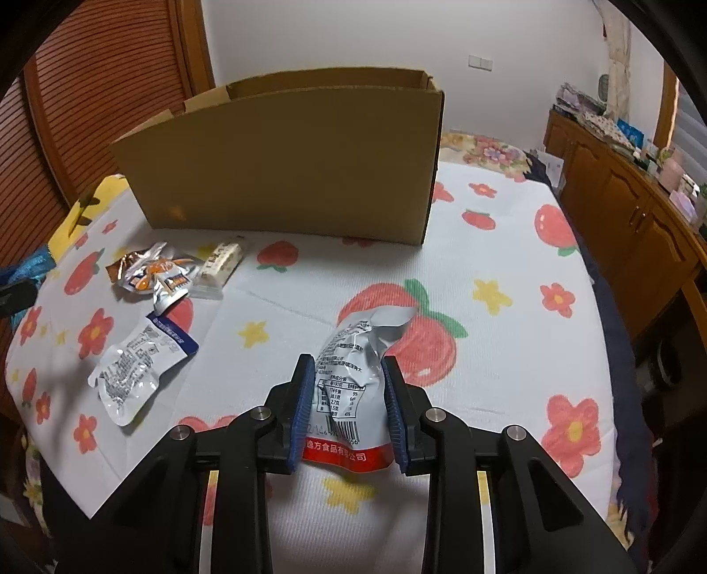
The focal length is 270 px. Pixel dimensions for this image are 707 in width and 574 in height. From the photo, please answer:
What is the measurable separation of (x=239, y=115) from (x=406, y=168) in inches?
4.61

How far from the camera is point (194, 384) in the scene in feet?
0.47

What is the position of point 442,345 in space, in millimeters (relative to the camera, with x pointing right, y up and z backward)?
(58, -32, -154)

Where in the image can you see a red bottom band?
(352,458)

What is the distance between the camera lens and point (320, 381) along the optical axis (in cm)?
11.4

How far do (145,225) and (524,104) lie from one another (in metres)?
2.21

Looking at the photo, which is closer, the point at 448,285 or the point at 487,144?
the point at 448,285

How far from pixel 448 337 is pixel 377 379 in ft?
0.23

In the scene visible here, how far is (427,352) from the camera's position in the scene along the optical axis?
0.15 metres

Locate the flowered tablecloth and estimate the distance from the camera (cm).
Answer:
(486, 247), 20.6 cm

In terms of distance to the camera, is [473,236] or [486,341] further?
[473,236]

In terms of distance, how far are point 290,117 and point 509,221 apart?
21.8 cm

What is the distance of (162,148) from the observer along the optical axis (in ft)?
0.55

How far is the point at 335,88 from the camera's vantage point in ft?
0.41

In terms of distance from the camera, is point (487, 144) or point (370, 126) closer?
point (370, 126)

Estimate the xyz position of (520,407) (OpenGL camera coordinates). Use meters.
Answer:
(0.101, -0.066, -0.123)

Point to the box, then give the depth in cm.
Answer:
[287, 177], 18.2 cm

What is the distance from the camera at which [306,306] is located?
178mm

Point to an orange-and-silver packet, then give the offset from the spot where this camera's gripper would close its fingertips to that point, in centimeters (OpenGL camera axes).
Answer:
[150,274], offset (-16.5, 5.2, -5.7)

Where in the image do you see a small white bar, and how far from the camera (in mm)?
(221,265), 189 mm

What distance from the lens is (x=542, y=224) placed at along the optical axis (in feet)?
0.72

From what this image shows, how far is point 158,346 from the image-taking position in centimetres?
14.9
